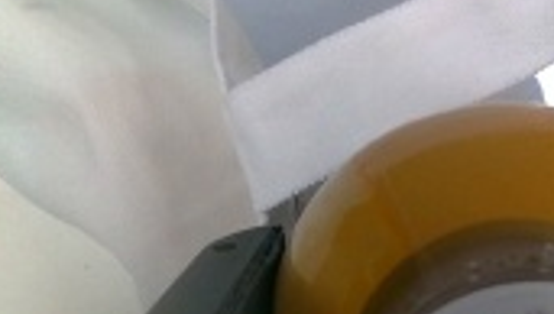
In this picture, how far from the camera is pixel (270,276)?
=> Depth: 0.096 metres.
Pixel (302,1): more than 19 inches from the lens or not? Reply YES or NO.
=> NO
